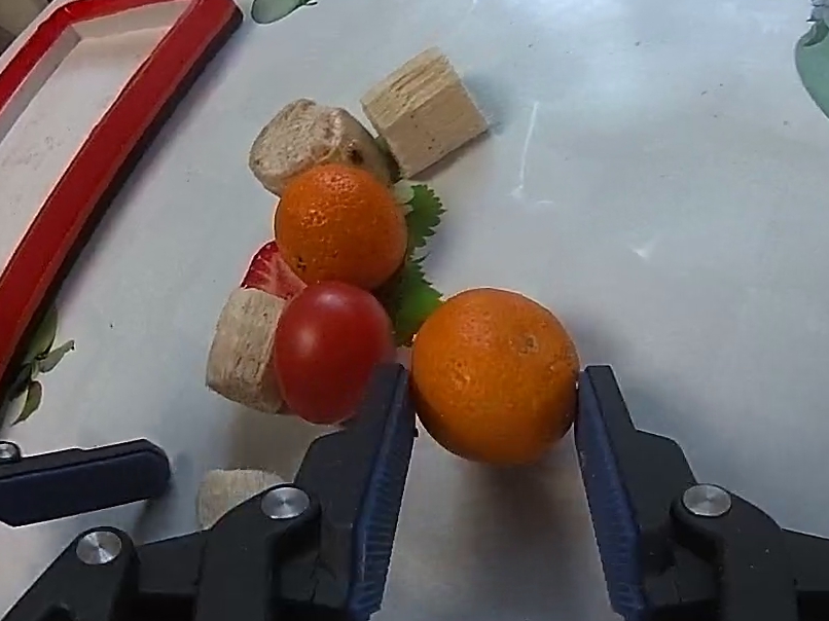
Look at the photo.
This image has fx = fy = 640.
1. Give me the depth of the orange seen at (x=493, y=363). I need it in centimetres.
I'd say 11.2 centimetres.
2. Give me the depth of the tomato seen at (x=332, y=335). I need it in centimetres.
I'd say 13.9 centimetres.
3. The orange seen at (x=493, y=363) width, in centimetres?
Just about 3.2 centimetres.
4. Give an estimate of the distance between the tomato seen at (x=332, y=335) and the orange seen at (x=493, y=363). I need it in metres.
roughly 0.045 metres
